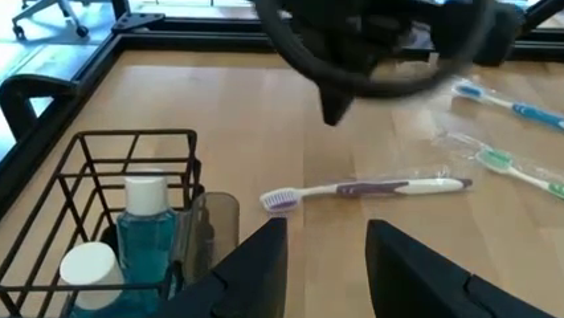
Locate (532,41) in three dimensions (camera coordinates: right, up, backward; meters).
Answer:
(0.345, 0.161, -0.583)

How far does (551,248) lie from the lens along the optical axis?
32.4 cm

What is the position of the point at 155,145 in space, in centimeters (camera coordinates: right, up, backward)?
(-12.3, 1.3, -41.8)

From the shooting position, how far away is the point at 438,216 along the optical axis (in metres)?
0.35

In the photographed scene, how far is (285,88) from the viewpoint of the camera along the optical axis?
0.51 meters

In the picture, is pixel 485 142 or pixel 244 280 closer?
pixel 244 280

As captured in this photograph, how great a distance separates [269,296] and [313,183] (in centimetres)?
30.8

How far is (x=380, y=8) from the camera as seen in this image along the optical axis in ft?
0.79

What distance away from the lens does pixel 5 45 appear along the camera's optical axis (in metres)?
2.52

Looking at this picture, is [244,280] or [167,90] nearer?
[244,280]

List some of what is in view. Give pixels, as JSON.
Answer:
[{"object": "wire caddy", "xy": [98, 231]}]

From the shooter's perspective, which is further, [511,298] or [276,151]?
[276,151]

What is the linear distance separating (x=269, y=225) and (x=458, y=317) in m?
0.05

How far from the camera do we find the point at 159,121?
0.45 m

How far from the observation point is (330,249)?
321 mm

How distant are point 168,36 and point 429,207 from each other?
16.08 inches

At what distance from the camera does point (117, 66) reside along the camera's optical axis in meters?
0.54

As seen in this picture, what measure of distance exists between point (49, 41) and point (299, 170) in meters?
2.67
